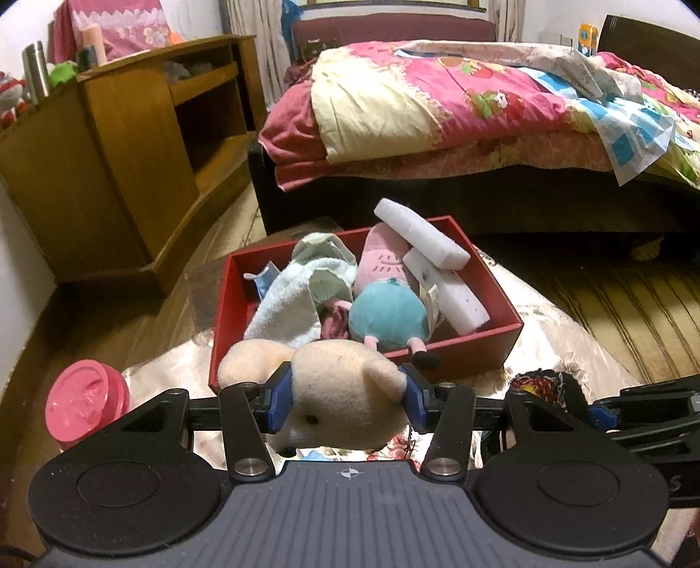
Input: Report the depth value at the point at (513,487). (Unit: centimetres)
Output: Roughly 4.9 centimeters
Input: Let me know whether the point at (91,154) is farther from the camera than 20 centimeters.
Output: Yes
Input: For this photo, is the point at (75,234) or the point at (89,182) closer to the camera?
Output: The point at (89,182)
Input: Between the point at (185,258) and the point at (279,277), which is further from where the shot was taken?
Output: The point at (185,258)
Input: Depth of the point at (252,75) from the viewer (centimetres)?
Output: Roughly 129.2 centimeters
